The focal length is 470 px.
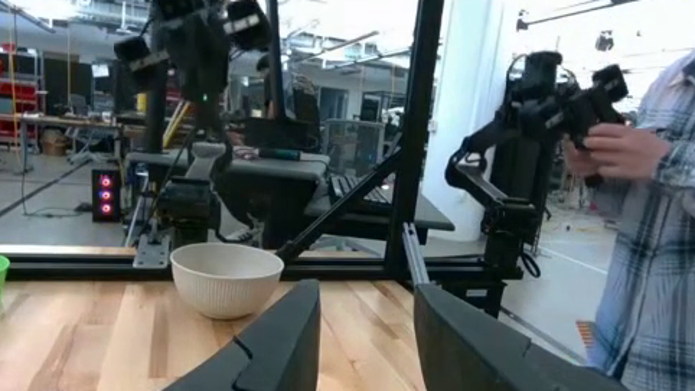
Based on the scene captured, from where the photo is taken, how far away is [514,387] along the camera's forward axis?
0.202 ft

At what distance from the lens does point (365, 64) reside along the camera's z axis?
15.012 ft

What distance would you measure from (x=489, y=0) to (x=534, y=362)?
13.570 feet

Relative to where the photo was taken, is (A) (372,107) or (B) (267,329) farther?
(A) (372,107)

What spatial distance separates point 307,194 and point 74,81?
13.328ft

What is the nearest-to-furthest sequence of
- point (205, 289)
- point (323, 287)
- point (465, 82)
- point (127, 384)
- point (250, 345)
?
point (250, 345)
point (127, 384)
point (205, 289)
point (323, 287)
point (465, 82)

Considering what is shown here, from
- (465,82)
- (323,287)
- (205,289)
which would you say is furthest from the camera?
(465,82)

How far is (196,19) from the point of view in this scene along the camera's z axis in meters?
0.529

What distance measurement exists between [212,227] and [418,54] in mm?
444

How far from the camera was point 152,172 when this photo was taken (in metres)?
0.742

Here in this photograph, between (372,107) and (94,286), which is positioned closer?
(94,286)

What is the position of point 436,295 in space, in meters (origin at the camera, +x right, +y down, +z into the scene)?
(0.018, 0.021, 0.097)

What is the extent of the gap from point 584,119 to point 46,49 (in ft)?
15.697

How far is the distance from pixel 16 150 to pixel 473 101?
4.205 meters

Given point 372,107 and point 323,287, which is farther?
point 372,107

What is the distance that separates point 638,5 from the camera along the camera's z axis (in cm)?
392.9

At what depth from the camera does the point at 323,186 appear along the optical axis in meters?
1.206

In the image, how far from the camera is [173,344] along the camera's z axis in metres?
0.527

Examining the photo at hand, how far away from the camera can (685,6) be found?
373.7 cm

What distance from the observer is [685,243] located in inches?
24.84

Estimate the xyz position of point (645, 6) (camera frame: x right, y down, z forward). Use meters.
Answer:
(2.376, -1.507, 3.901)

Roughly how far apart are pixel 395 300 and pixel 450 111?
10.858 ft

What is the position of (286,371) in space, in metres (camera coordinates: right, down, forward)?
(-0.009, 0.025, 0.064)
